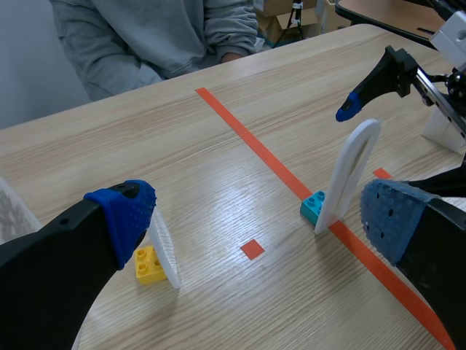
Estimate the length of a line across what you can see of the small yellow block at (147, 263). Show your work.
Actual size ≈ 3.5 cm
Edge pixels: (143, 247), (152, 281)
Size in the image = √((152 - 143)² + (281 - 247)²) = 35 px
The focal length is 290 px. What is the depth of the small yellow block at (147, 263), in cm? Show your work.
Depth = focal length · actual size / size in the image = 290 · 3.5 / 35 = 29.0 cm
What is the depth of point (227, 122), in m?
0.470
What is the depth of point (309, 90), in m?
0.532
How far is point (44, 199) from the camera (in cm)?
36.5
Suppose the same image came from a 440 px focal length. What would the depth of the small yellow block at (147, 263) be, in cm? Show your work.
Depth = focal length · actual size / size in the image = 440 · 3.5 / 35 = 44.0 cm
